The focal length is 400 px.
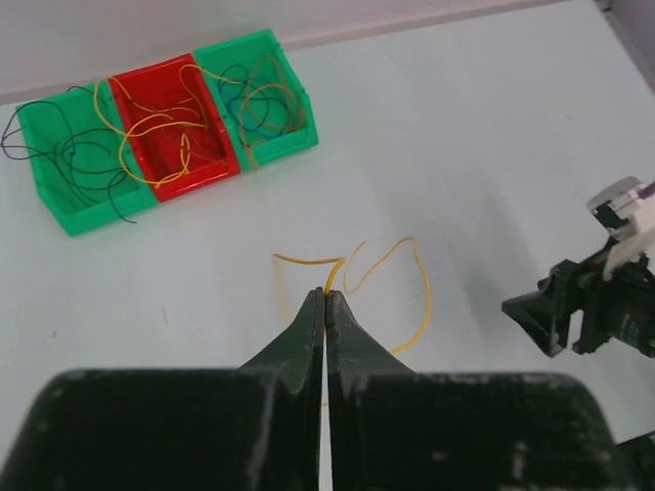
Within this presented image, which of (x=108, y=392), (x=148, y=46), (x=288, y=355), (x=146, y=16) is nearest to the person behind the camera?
(x=108, y=392)

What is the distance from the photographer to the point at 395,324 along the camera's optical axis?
53.5 cm

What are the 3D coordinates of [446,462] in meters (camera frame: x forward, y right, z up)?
(0.030, 0.009, -0.016)

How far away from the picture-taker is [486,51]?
69.7cm

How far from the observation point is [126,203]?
53.0 centimetres

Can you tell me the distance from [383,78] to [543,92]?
0.276 meters

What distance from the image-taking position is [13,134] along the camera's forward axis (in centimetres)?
59.6

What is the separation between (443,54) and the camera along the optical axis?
27.13 inches

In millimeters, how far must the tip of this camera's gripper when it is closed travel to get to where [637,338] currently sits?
319

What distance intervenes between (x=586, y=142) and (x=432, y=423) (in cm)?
76.0

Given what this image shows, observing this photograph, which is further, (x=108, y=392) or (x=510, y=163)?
(x=510, y=163)

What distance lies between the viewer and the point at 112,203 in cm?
52.1

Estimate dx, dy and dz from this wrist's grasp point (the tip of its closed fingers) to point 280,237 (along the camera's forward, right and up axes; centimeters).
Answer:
(41.6, -6.9, 3.3)

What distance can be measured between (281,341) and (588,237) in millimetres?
635

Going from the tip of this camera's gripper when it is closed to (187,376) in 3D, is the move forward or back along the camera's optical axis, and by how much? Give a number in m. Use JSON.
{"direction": "back", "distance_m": 0.115}

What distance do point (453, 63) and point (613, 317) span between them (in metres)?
0.511

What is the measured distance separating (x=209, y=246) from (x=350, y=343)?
0.496m

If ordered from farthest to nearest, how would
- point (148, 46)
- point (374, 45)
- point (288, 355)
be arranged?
point (374, 45) → point (148, 46) → point (288, 355)

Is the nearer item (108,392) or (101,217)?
(108,392)

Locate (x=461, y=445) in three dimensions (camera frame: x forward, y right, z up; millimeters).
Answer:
(31, 10, -15)

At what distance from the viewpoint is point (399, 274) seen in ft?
1.830

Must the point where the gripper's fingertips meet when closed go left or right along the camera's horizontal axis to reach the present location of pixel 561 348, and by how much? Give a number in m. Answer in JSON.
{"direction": "right", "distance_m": 0.224}

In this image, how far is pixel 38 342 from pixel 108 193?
0.682 feet

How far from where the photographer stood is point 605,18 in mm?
738

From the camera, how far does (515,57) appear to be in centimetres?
69.6

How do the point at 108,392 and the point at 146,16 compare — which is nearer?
the point at 108,392

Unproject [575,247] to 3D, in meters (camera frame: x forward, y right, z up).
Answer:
(0.584, 0.360, 0.003)
